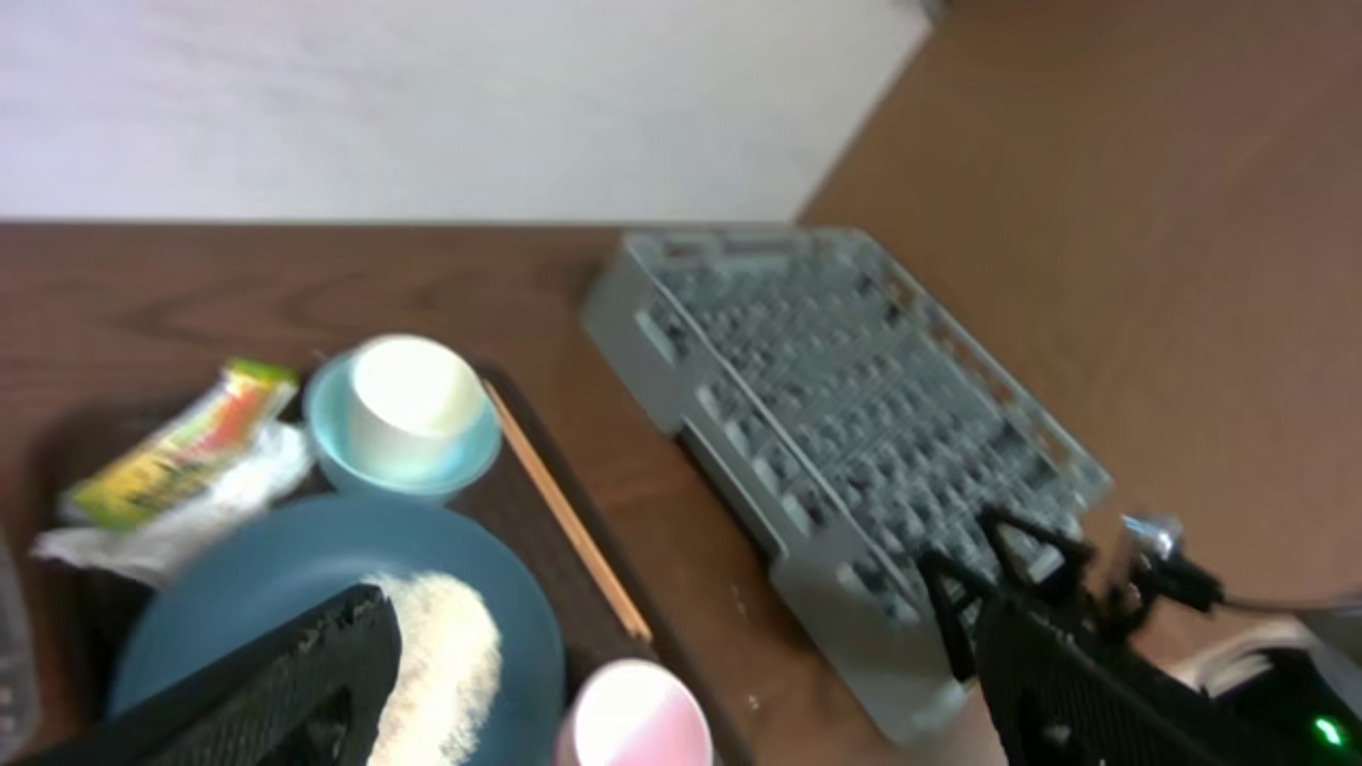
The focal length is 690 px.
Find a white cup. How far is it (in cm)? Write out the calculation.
Position in the image: (418, 396)
Edge pixels: (414, 484), (418, 337)
Apparent size = √((418 − 414)² + (484 − 337)²) = 147 px
True size ≈ 9.3 cm
Distance from the camera = focal length × true size ÷ apparent size = 690 × 9.3 ÷ 147 = 43.7 cm
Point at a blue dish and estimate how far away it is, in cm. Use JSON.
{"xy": [333, 539], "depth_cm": 39.3}
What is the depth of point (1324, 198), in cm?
71.1
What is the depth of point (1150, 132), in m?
0.801
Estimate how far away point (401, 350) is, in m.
0.434
